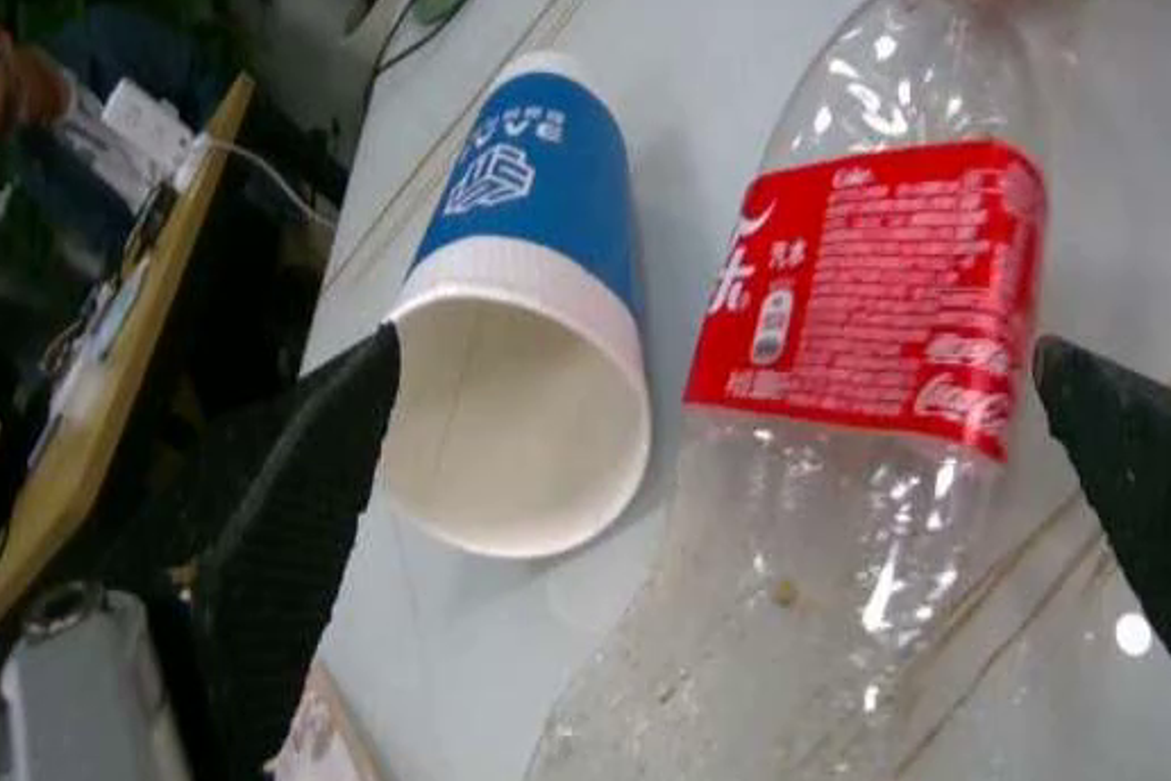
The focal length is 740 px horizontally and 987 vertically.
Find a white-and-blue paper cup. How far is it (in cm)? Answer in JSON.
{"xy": [516, 450], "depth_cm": 23.8}
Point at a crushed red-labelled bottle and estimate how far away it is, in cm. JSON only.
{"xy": [874, 296], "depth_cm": 14.1}
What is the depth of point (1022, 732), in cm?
13.2
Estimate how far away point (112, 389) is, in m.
1.109
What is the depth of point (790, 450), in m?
0.149
